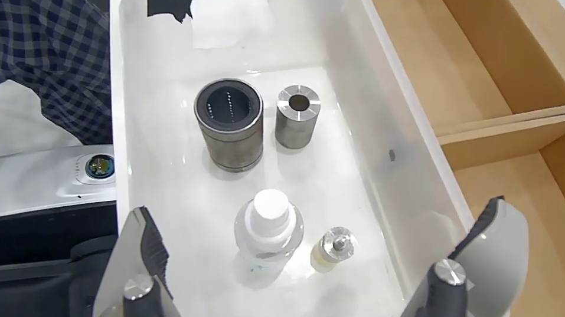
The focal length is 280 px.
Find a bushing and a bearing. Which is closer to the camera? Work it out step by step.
Bushing: pixel (296, 115), depth ≈ 23.6 cm
Bearing: pixel (229, 125), depth ≈ 20.5 cm
Comparison: 20.5 < 23.6
Closer: bearing
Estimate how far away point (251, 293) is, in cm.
23.2
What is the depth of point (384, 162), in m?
0.245
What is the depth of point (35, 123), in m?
0.845
